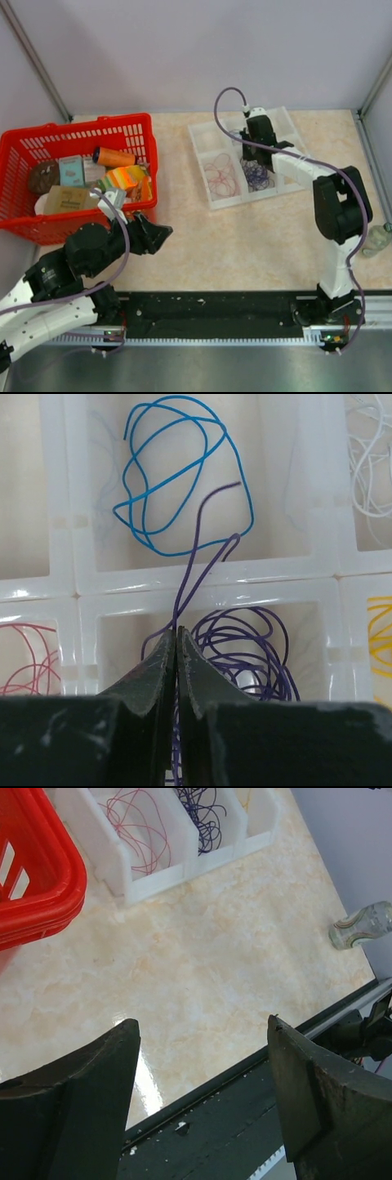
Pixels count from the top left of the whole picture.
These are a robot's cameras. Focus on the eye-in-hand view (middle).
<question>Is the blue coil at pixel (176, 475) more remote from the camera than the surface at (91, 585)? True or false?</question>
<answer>True.</answer>
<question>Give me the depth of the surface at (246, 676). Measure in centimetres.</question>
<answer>21.2 cm.</answer>
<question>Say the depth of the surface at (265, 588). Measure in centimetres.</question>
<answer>14.8 cm.</answer>
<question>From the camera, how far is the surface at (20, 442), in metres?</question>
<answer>0.225 m.</answer>
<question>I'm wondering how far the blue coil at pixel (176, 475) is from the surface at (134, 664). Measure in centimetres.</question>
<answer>13.2 cm.</answer>
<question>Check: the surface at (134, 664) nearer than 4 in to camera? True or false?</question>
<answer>False.</answer>
